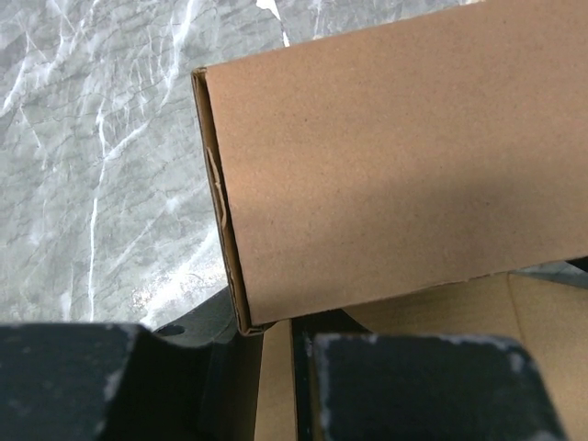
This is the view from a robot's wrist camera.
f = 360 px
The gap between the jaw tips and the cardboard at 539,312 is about 4.5in.
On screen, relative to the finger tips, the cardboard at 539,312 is lower.
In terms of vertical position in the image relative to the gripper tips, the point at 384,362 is further down.
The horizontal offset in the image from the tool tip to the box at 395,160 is 1.1in right.
